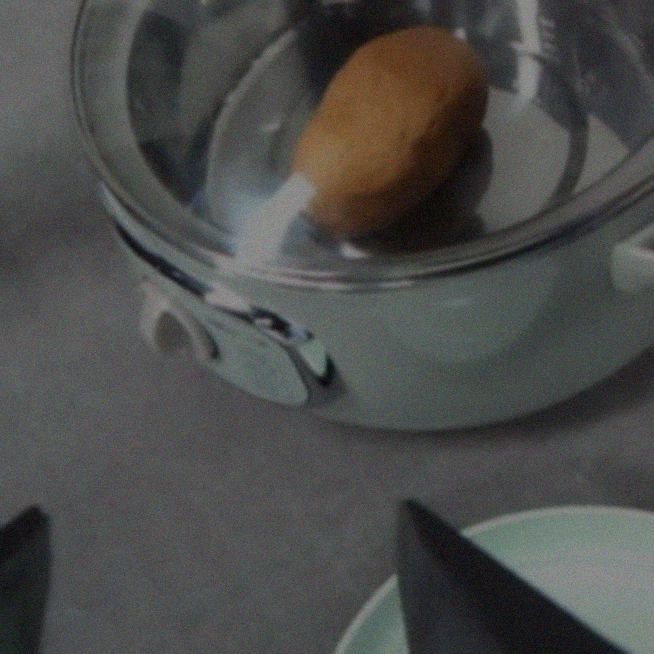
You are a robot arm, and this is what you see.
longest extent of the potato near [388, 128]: 8.9cm.
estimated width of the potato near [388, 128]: 5.8cm.
